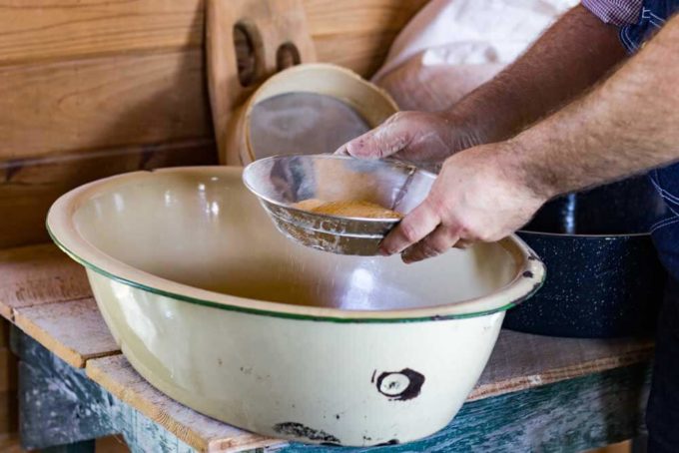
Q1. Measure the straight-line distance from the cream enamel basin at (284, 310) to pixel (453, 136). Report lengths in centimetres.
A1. 48.6 centimetres

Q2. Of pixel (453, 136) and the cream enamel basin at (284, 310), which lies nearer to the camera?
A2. The cream enamel basin at (284, 310)

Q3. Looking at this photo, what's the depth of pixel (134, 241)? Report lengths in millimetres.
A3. 1887 millimetres

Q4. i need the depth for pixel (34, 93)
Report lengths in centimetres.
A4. 206.6 centimetres

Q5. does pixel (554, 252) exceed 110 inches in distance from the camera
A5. No

